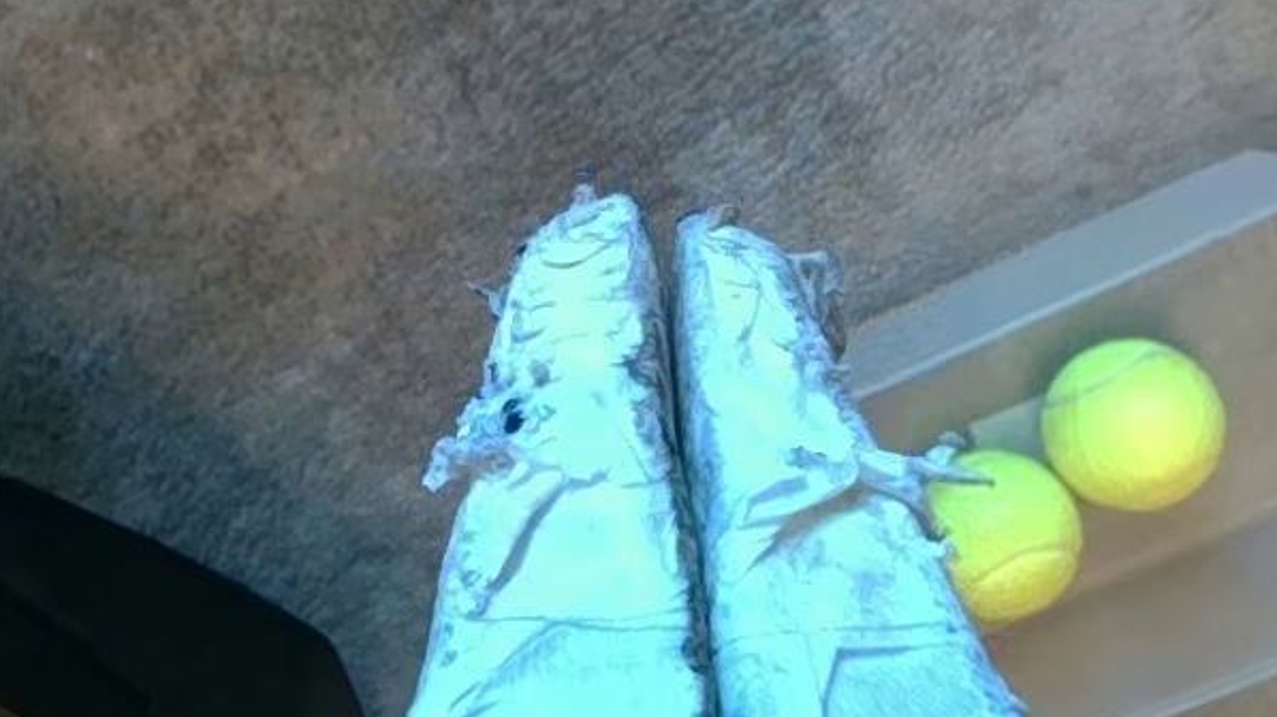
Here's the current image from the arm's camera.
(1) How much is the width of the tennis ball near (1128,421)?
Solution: 6.4 centimeters
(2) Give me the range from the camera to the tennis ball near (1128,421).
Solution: 50.1 centimeters
